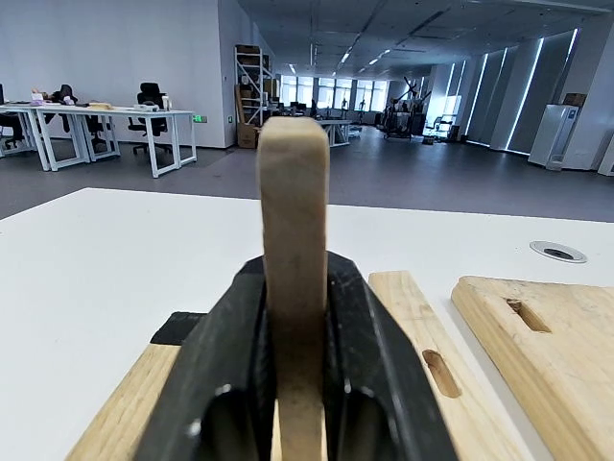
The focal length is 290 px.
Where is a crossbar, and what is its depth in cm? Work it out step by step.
Pixel: (294, 240)
Edge pixels: (267, 288), (326, 288)
Size in pixels = 326 − 267 = 59 px
Real size ≈ 1.3 cm
Depth = focal length × real size / size in pixels = 290 × 1.3 / 59 = 6.4 cm
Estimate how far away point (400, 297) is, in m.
0.19
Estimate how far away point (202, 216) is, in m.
0.37
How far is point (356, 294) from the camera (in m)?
0.07
